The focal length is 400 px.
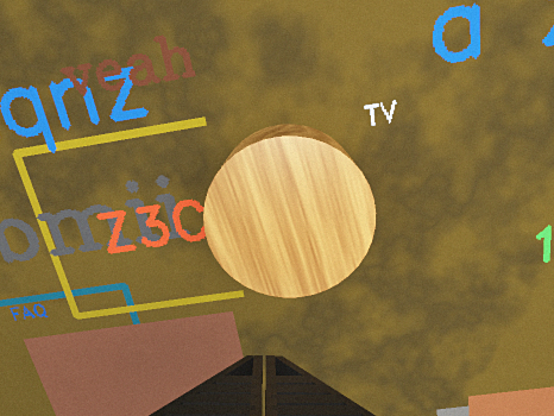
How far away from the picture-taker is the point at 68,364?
155 millimetres

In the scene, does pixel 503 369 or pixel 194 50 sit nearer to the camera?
pixel 194 50

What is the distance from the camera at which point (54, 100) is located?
124 millimetres

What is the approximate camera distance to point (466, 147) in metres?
0.126

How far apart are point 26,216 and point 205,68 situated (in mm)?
79

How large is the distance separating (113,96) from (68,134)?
0.020 m

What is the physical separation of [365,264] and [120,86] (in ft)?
0.320

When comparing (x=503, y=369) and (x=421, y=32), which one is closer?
(x=421, y=32)

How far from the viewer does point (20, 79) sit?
122mm

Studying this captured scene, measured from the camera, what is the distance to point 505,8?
0.113 m

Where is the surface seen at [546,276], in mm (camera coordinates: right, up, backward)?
(92, -23, -139)

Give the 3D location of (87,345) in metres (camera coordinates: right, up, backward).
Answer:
(-0.072, -0.052, -0.152)

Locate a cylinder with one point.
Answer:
(289, 212)

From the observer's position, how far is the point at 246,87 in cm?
12.1

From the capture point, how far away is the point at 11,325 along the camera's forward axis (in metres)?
0.150

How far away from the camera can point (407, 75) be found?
0.119 metres

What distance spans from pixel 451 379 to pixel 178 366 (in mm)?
104

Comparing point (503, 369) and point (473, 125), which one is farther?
point (503, 369)
